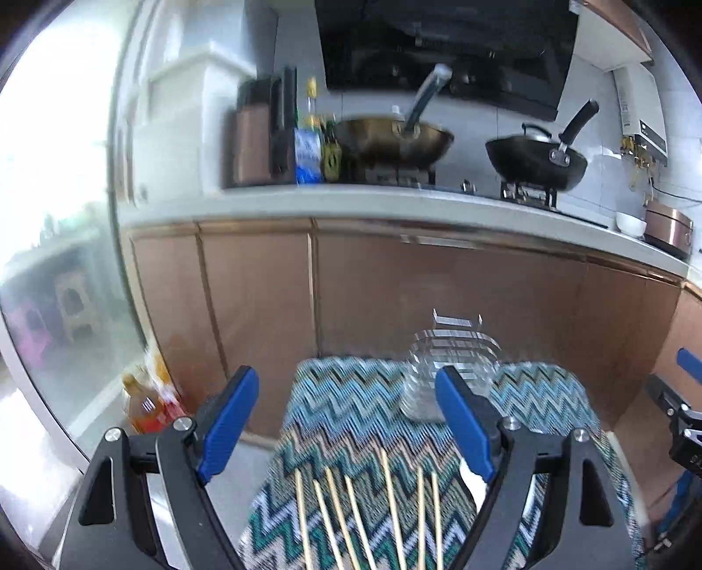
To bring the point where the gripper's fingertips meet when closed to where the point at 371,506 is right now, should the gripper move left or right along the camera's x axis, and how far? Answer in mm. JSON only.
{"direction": "right", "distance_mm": 31}

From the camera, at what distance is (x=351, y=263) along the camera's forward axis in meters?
0.482

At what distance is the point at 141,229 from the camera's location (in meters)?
0.520

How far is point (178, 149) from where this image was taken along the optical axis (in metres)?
0.428

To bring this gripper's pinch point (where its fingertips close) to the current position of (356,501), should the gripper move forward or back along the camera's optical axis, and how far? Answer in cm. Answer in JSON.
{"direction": "forward", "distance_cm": 14.5}

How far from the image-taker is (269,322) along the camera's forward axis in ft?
1.849

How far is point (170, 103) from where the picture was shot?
39.7 cm

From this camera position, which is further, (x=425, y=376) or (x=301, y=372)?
(x=301, y=372)

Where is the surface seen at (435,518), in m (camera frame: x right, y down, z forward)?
(0.111, 0.284, 0.242)

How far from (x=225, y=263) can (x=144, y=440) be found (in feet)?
1.676

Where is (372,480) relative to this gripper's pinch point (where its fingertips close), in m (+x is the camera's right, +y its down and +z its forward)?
(0.034, 0.219, 0.175)

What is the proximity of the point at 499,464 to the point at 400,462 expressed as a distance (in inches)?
13.25

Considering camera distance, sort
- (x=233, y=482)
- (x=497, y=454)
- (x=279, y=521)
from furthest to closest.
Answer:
(x=233, y=482), (x=279, y=521), (x=497, y=454)

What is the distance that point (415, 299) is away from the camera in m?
0.492

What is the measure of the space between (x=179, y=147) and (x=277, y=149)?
8.88 inches

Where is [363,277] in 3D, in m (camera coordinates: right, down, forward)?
(0.029, -0.032, 0.489)

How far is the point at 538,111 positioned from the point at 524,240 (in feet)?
2.516

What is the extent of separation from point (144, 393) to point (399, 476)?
0.777m

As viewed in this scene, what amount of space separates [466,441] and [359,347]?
1.585ft

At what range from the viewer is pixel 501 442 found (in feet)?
0.215

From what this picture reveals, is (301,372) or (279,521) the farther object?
(301,372)

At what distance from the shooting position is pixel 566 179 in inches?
18.89

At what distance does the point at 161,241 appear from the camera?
1.718 ft

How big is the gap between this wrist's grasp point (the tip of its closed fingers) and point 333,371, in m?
0.411

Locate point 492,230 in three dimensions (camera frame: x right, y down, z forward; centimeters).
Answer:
(25.3, -11.2, 41.2)

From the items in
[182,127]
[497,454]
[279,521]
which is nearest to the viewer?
[497,454]
